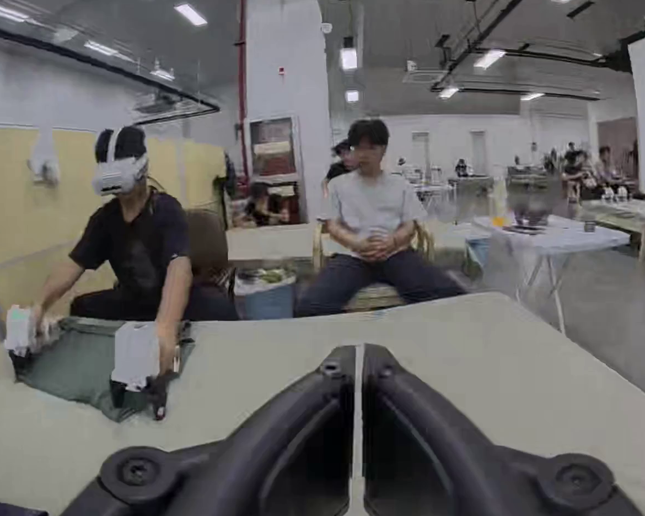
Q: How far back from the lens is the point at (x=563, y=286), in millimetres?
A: 2017 mm
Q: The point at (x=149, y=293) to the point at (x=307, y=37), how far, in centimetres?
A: 386.1 cm
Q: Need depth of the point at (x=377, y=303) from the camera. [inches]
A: 53.3 in
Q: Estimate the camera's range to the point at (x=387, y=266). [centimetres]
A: 135.5 cm
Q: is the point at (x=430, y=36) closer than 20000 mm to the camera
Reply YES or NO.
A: YES
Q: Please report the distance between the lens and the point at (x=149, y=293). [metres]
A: 1.143 m
